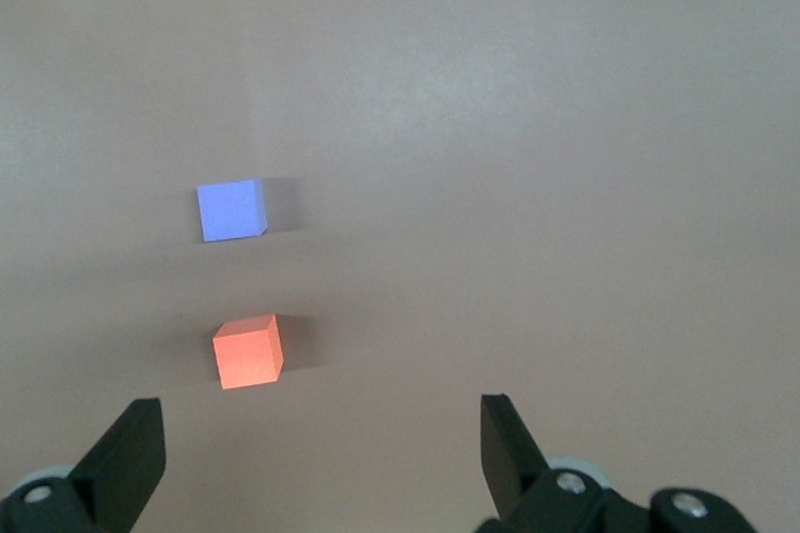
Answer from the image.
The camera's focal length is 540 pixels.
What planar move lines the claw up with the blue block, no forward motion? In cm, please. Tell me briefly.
11.8 cm left and 1.5 cm up, then it's aligned.
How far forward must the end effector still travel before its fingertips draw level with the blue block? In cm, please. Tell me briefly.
41.3 cm more.
